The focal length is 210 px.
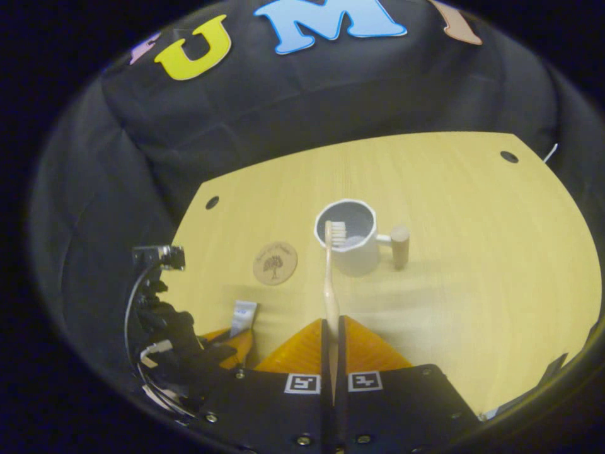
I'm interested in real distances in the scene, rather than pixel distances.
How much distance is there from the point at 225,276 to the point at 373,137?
589mm

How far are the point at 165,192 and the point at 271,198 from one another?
75.9 cm

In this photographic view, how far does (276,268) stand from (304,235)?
90 millimetres

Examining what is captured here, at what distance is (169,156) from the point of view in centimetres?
68.4

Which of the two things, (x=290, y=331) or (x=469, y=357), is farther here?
(x=290, y=331)

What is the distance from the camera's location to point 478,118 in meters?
0.366

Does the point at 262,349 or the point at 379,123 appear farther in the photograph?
the point at 379,123

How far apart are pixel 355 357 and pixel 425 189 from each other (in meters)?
0.381

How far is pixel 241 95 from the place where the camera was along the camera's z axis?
1.519 feet

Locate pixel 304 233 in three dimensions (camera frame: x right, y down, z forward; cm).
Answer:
(0.3, 1.5, 39.5)

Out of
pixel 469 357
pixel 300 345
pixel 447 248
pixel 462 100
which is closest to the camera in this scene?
pixel 300 345

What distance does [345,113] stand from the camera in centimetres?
48.4

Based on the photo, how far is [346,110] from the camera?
1.554 feet

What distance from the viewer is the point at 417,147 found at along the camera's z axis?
0.431 metres

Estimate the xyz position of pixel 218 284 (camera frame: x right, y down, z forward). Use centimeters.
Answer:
(-18.8, 13.8, 40.1)

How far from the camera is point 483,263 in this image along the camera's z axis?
217 mm

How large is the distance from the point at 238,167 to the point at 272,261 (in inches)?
19.95

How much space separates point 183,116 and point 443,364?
975mm

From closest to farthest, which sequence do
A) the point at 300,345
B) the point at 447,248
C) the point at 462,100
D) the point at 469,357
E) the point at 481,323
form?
the point at 300,345, the point at 469,357, the point at 481,323, the point at 447,248, the point at 462,100

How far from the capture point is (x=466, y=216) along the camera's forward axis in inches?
10.81

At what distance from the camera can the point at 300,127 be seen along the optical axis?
0.544 metres

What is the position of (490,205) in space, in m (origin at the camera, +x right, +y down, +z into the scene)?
(0.355, -0.051, 0.260)
